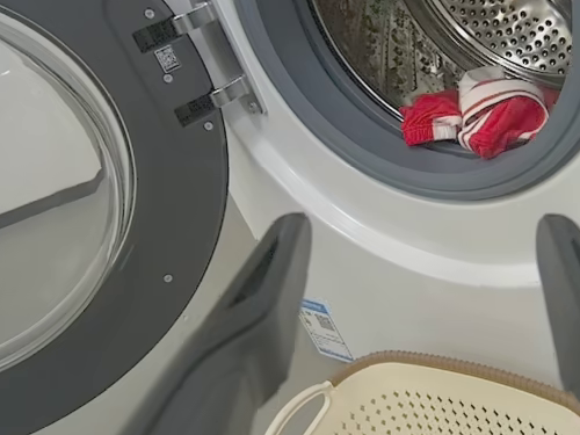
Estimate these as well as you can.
Give the 3D distance separating pixel x=365, y=93 and pixel x=48, y=390.

about 0.357 meters

How far is pixel x=48, y=390 from where the picture was taken?

about 0.514 meters

Pixel x=121, y=142 or pixel x=340, y=426: which one is nearer the camera?

pixel x=121, y=142

Is pixel x=421, y=255 out past 0.27 meters from the camera?

yes

For the log: distance between pixel x=121, y=142 and pixel x=143, y=251?

about 0.096 meters

For this image, determine the depth of pixel x=42, y=209.

about 0.475 meters

distance from camera to pixel x=365, y=93?

about 0.516 meters

